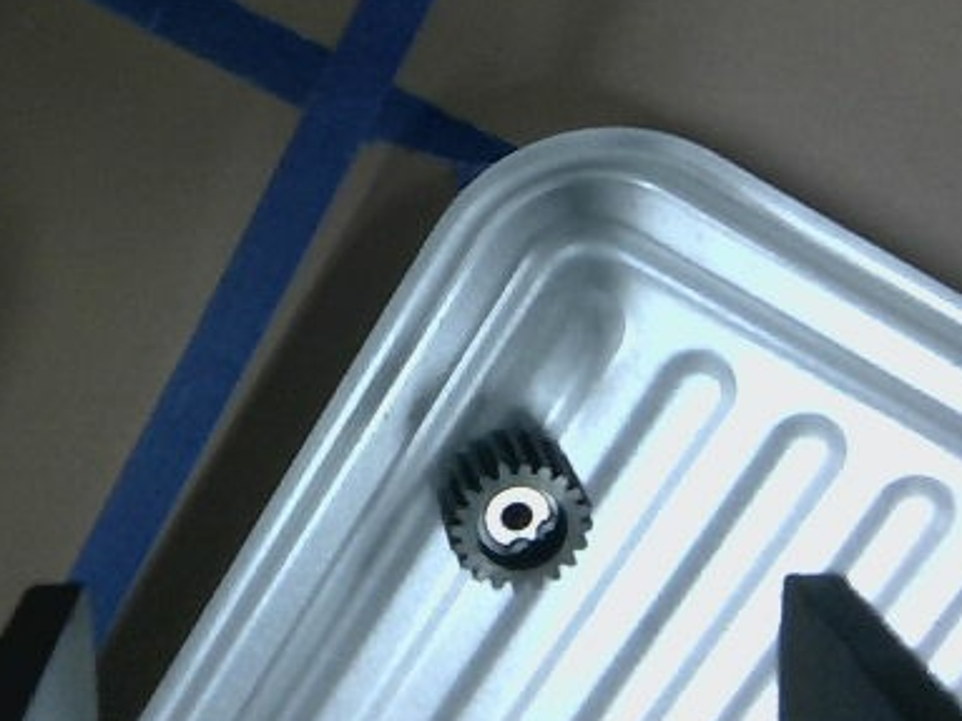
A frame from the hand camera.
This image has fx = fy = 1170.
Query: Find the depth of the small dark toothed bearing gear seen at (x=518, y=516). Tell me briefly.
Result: Roughly 17.4 cm.
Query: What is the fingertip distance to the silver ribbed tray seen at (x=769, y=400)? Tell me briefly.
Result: Something like 6.2 cm.
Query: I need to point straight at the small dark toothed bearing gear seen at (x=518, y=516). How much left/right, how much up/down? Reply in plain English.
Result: 1.5 cm to the right and 0.7 cm up, then it's aligned.
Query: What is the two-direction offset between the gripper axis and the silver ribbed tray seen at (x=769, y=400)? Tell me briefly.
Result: Go 5.4 cm to the right and 2.3 cm up.
